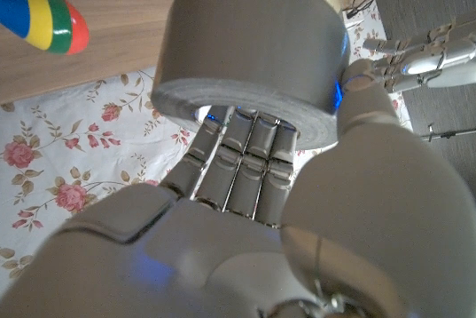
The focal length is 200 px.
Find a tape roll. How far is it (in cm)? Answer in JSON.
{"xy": [255, 52], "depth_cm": 8.0}
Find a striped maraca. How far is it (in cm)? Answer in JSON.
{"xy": [44, 21], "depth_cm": 20.3}
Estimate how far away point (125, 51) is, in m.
0.387
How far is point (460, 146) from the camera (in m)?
1.587
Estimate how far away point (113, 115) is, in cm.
47.0
